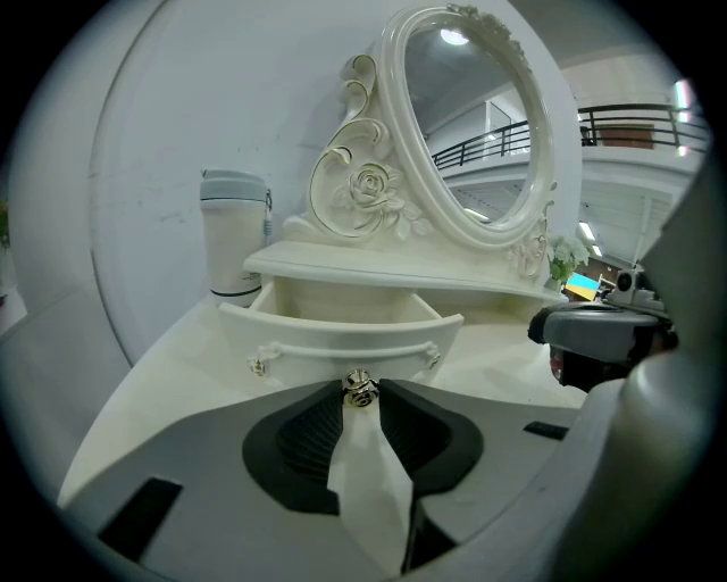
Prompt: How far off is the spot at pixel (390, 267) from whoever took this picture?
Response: around 7in

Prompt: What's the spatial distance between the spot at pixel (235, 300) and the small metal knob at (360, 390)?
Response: around 8in

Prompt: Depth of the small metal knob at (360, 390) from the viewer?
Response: around 4in

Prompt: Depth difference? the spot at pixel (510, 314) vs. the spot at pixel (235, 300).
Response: around 7in

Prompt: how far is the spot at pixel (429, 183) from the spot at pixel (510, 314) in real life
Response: around 16in

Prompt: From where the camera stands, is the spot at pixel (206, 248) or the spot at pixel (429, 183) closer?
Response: the spot at pixel (206, 248)

